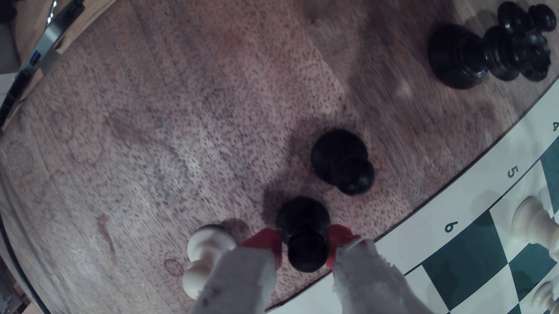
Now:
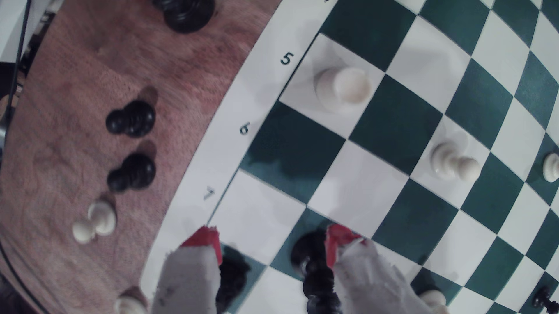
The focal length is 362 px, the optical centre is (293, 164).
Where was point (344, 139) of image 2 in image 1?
[507, 262]
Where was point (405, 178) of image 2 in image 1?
[517, 303]
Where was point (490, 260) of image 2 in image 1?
out of view
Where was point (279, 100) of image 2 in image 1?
[489, 210]
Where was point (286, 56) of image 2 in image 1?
[513, 169]
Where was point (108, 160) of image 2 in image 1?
[260, 187]
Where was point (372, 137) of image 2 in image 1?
[521, 266]
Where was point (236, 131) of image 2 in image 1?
[442, 226]
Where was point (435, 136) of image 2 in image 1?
[548, 274]
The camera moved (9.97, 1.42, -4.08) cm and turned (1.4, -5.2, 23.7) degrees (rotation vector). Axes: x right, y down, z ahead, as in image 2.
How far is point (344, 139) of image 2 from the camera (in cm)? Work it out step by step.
In image 1: (507, 262)
Lens distortion: too large to triangulate
Estimated depth ≈ 16.4 cm
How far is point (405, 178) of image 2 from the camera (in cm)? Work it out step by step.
In image 1: (517, 303)
Lens distortion: too large to triangulate
Estimated depth ≈ 16.8 cm
